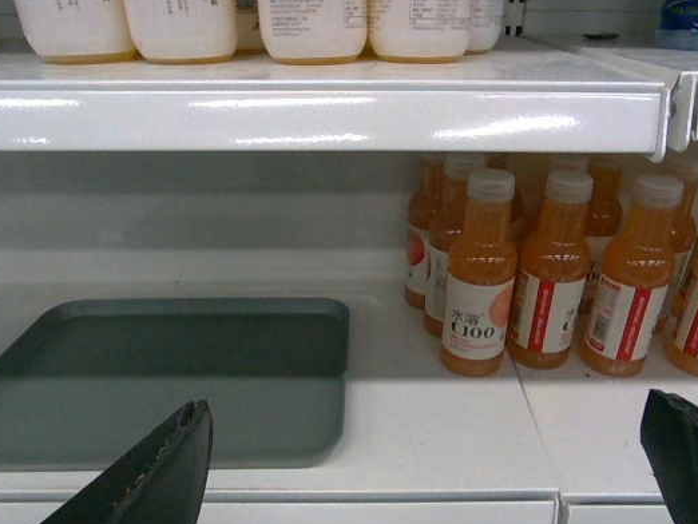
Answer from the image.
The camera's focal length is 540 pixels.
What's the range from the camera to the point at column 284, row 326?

~590 millimetres

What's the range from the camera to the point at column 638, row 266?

~466 millimetres

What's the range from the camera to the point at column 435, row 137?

~264 millimetres

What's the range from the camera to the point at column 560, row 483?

~397 millimetres

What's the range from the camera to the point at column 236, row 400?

~481 millimetres

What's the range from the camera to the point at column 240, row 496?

~391 millimetres

